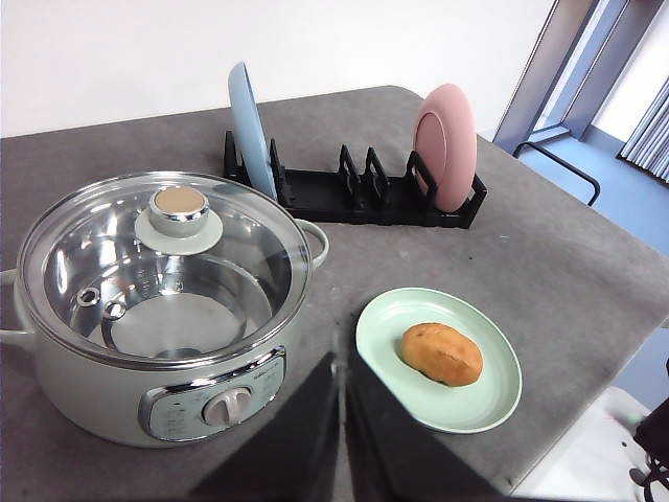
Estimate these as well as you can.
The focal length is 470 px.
Any steamer in view? Reply YES or NO.
=> YES
Point to the potato.
=> (441, 352)
From this vantage point, how far off is the point at (587, 291)? Tell me briefly.
=> 76.4 cm or so.
Locate the blue plate and estimate the distance from the camera (cm).
=> (252, 126), 60.1 cm
